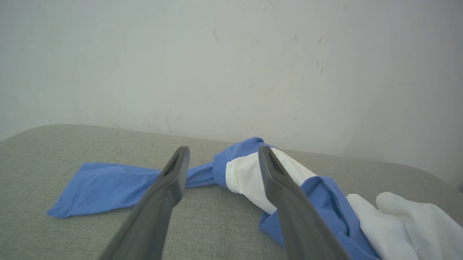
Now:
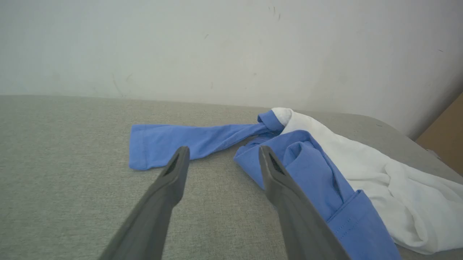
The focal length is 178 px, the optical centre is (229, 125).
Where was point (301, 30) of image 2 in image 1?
[342, 80]
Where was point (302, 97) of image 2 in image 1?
[342, 142]
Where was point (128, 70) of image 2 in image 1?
[180, 109]
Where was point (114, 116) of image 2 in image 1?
[171, 153]
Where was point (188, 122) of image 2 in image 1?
hidden
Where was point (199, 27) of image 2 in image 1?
[246, 76]
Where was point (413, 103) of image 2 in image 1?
out of view
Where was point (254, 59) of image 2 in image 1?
[295, 104]
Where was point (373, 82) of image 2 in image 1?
[420, 131]
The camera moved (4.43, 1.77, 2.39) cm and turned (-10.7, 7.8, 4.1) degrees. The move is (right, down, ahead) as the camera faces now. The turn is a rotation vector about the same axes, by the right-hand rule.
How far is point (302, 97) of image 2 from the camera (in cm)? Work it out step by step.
Same point in image 1: (342, 142)
Lens distortion: small
With the camera's turn undone = (342, 142) rotated by (10.7, -7.8, -4.1) degrees = (311, 102)
Shift in x = 311 - 302 = 9 px, too small to triangulate
Estimated depth ≈ 63.0 cm
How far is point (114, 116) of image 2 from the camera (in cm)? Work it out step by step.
Same point in image 1: (171, 153)
Lens distortion: small
With the camera's turn undone = (171, 153) rotated by (10.7, -7.8, -4.1) degrees = (145, 125)
Shift in x = 145 - 114 = 31 px
Pixels from centre = 145 - 229 = -84 px
Depth = (focal length * move right - pixels from centre * move ahead) / shift = (178 * 4.43 - (-84) * 2.39) / 31 = (788.54 - (-200.76)) / 31 = 989.3 / 31 = 31.9 cm
